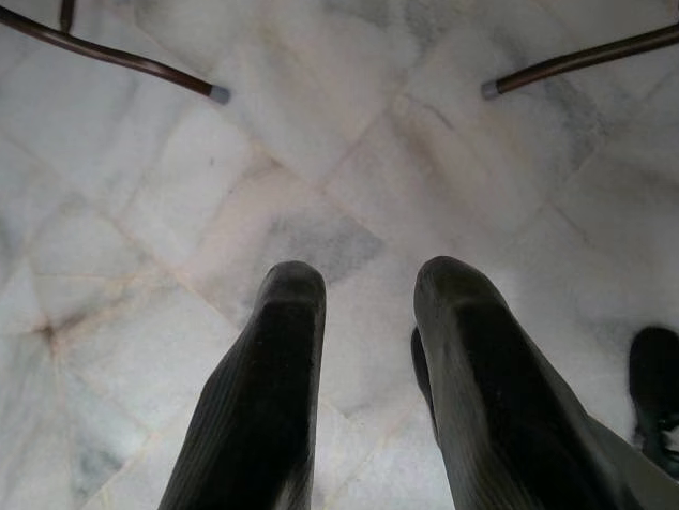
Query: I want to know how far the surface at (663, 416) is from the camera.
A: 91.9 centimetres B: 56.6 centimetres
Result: B
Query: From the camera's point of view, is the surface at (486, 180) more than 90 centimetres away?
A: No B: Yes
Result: A
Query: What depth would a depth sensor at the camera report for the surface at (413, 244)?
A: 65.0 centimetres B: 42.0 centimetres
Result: A
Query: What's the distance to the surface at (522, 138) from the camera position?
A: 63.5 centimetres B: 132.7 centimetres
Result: A
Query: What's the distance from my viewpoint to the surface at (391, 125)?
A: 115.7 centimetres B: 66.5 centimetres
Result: B
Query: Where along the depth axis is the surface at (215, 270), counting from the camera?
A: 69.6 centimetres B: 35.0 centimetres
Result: A
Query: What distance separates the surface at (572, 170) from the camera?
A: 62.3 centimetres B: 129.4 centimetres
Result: A
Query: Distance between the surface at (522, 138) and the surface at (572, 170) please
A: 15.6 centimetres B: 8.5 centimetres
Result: B
